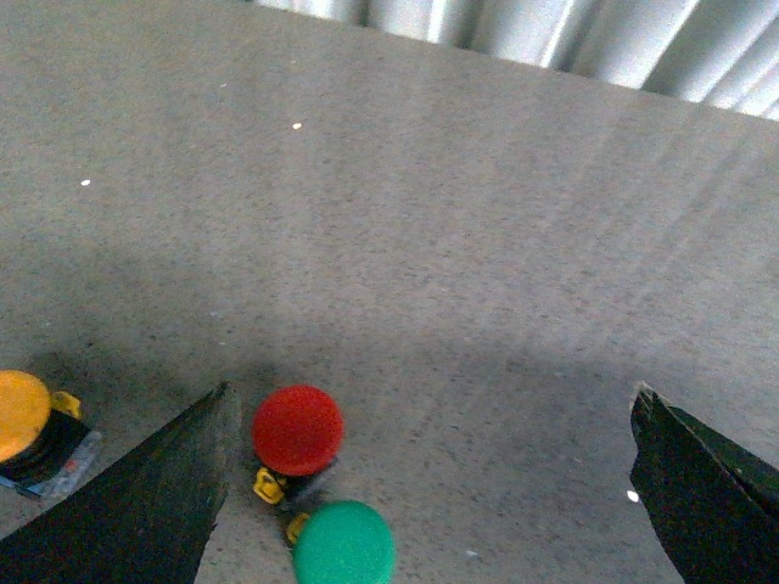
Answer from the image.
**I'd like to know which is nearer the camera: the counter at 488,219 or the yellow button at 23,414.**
The yellow button.

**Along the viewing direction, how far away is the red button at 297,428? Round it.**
20 cm.

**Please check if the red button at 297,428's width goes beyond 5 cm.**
No.

